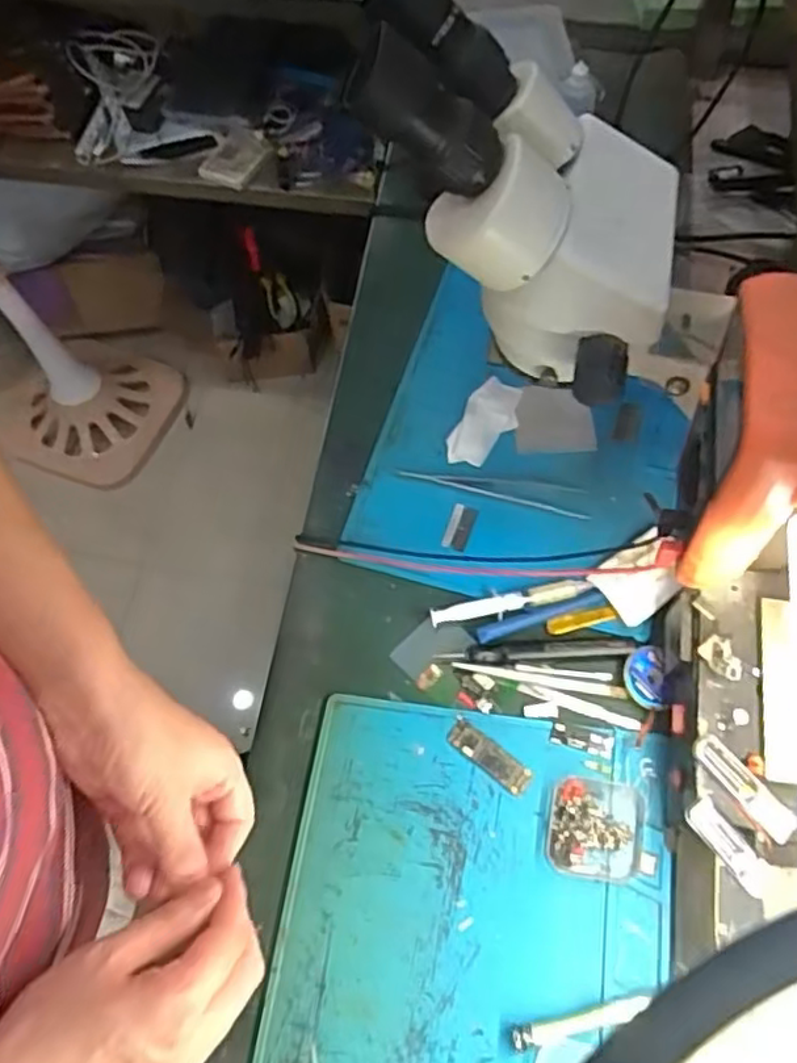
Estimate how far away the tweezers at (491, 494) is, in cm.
62.9
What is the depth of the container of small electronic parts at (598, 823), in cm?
51.7
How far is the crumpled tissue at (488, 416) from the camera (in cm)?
65.0
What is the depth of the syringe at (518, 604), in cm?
58.3
